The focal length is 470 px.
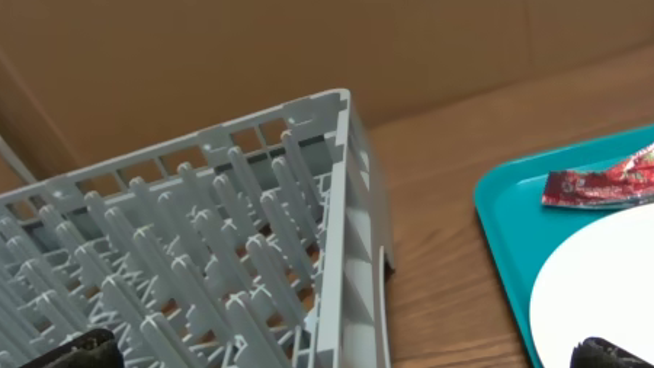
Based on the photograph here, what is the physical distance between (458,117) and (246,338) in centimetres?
39.4

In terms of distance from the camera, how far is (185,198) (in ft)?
1.61

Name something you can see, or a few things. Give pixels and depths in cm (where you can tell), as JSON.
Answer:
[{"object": "teal tray", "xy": [507, 217], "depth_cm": 37.0}, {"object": "rack", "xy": [217, 275]}]

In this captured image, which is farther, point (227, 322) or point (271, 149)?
point (271, 149)

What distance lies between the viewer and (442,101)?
1.978ft

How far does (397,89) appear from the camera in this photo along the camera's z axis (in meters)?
0.60

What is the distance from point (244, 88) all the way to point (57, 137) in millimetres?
320

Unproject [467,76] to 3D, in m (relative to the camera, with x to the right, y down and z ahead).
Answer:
(0.176, -0.134, 0.584)

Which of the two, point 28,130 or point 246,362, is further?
point 28,130

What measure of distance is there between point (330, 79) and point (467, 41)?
0.17 metres

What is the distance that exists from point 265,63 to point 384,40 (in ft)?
0.49

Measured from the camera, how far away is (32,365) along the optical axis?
7.7 centimetres

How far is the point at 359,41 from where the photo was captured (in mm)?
569

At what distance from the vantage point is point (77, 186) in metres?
0.55

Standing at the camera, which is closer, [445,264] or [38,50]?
[445,264]

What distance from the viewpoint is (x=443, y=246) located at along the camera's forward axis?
37.2cm

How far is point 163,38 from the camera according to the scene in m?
0.60

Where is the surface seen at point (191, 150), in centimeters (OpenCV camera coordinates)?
(-15.4, -3.8, 54.8)
